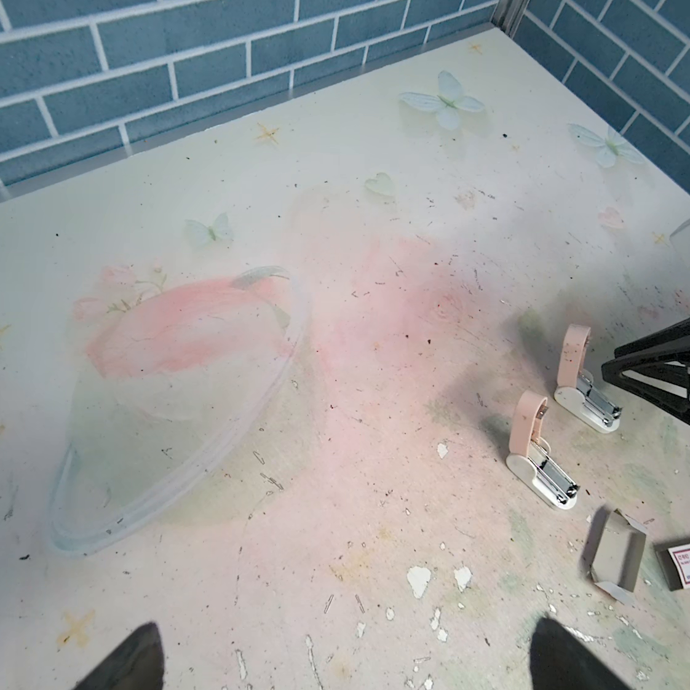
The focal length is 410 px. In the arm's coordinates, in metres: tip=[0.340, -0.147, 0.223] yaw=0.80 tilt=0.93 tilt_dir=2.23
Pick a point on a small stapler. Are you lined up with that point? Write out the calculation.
Small stapler: pixel (529, 462)
Going straight down, the gripper lands at: (285, 621)
Gap right in the image ≈ 0.192 m
Gap up in the image ≈ 0.105 m
Image right, in the arm's axes = (cos(yaw), sin(yaw)) = (cos(0.80), sin(0.80)) = (0.697, 0.717)
Image up, in the arm's axes = (-sin(yaw), cos(yaw)) = (-0.717, 0.697)
Move = gap right · image right + gap up · image up = 0.192 · (0.697, 0.717) + 0.105 · (-0.717, 0.697) = (0.059, 0.211) m
New position = tip + move = (0.340, -0.147) + (0.059, 0.211) = (0.399, 0.064) m
Length of the move = √(0.059² + 0.211²) = 0.219 m
Lined up (within 0.02 m)? 0.219 ≥ 0.02, so no
